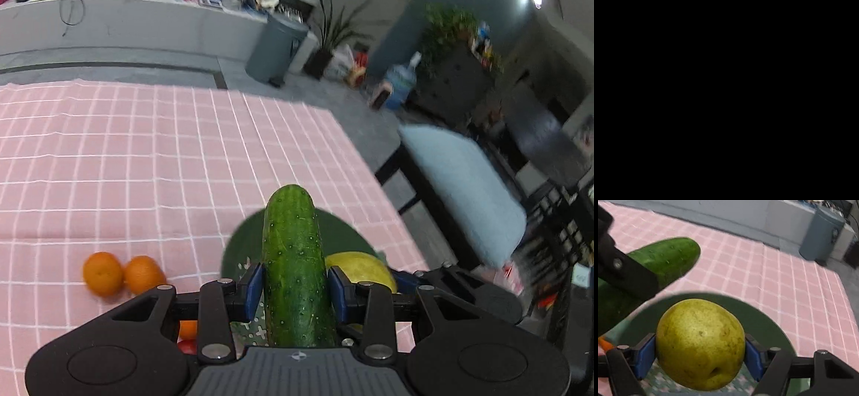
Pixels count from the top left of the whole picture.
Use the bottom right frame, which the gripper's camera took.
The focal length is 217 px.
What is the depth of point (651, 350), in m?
0.114
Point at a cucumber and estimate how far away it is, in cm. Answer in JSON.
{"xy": [611, 297], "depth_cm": 11.8}
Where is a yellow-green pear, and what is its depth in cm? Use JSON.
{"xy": [700, 343], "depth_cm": 10.6}
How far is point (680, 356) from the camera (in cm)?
10.7
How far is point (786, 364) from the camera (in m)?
0.080
